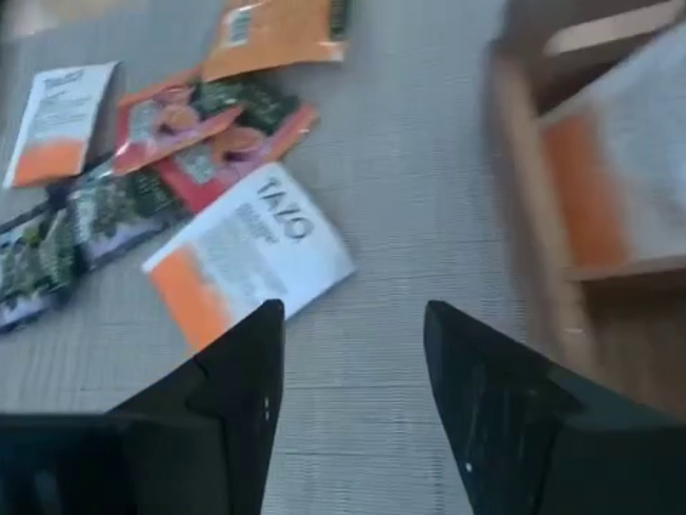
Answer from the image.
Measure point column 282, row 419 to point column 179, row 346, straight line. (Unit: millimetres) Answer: 58 millimetres.
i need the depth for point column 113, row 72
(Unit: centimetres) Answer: 27.1 centimetres.
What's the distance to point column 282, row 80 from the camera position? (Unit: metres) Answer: 0.236 metres.
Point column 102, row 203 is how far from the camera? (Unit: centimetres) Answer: 23.7 centimetres.
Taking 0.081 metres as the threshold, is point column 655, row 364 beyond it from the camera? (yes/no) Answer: Yes.
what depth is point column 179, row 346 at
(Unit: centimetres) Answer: 20.2 centimetres.
